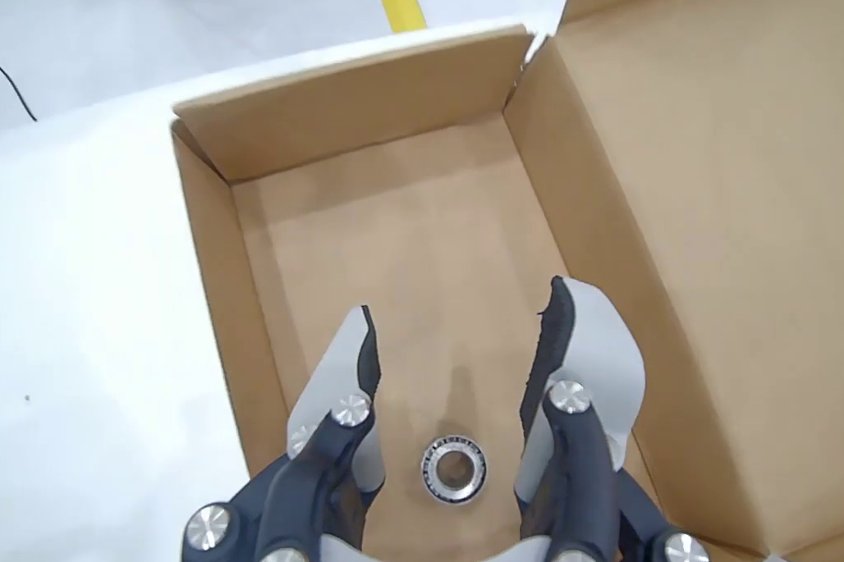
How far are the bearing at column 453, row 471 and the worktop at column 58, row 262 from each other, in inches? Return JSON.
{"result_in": 11.3}
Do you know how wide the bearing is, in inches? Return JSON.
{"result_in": 1.4}
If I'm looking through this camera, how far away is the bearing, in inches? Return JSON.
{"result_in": 8.8}
